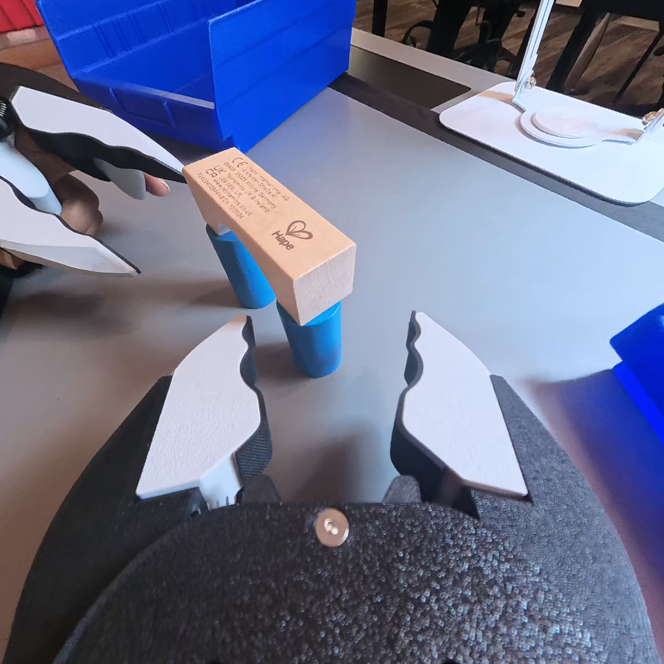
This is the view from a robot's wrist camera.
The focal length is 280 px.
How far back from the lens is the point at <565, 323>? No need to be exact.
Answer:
roughly 19 cm
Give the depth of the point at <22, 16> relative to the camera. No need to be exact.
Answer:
roughly 46 cm
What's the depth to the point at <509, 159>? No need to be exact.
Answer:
roughly 29 cm
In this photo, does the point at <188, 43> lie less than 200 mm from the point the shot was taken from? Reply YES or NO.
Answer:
NO
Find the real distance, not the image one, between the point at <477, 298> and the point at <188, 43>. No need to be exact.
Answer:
roughly 51 cm
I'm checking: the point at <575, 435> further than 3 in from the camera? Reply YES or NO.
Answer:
YES
